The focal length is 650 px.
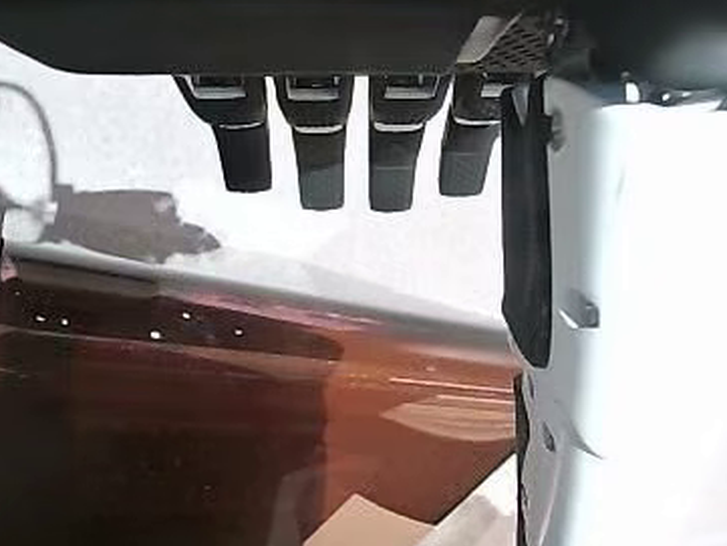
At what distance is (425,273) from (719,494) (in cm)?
65.1

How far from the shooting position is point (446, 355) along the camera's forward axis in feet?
0.944

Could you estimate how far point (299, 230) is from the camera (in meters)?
0.665

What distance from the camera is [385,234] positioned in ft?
2.358

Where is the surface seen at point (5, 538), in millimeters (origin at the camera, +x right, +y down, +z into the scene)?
(-145, 107, 266)

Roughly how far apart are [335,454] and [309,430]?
2.7 cm

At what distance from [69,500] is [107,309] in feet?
0.313

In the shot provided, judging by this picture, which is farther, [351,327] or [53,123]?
[53,123]

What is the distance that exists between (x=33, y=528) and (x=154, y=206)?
371 millimetres

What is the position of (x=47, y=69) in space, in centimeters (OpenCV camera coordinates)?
(-27.2, -17.5, 55.1)

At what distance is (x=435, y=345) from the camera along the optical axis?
0.287 m

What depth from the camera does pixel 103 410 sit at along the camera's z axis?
0.233 m

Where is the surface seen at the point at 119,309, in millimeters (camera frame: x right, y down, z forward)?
(-82, 12, 218)

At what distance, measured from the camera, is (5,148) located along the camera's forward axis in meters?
0.533

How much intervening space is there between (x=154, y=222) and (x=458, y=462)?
0.375m

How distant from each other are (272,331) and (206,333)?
2.6 cm

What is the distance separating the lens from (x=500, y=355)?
0.305 meters

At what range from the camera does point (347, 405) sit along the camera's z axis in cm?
27.9

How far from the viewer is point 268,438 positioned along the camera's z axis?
276 mm
